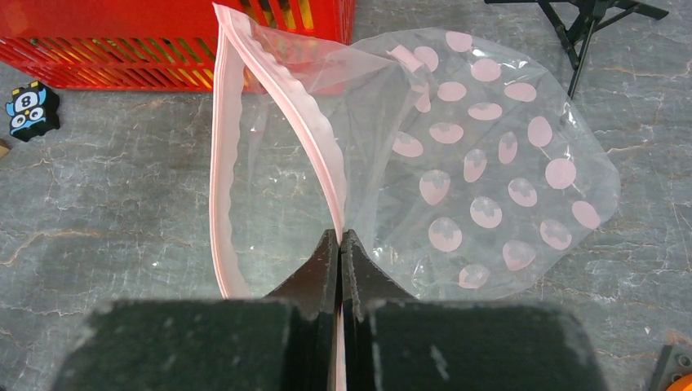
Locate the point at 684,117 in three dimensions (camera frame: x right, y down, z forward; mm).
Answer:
(336, -78, 347)

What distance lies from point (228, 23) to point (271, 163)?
247mm

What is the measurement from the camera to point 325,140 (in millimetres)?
140

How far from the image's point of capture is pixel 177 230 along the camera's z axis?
14.73 inches

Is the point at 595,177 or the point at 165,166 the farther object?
the point at 165,166

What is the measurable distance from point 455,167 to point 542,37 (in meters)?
0.19

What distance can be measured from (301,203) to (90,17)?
0.24 metres

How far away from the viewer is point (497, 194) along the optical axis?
1.117 feet

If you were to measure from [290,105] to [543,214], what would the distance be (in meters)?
0.29

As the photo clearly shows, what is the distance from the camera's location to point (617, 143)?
34.6 centimetres

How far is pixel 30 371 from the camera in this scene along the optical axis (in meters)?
0.34

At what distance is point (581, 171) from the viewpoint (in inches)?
13.38

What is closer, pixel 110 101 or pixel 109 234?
pixel 109 234

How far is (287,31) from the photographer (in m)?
0.29

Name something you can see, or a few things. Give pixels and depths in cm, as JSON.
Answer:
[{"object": "bag", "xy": [490, 163], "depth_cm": 34.9}, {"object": "blue block", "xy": [33, 111], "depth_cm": 42.7}]

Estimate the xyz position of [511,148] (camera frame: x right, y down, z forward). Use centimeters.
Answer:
(16.7, -4.8, 35.2)

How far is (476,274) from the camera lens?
1.056ft

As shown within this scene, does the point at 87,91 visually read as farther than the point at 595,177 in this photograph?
Yes
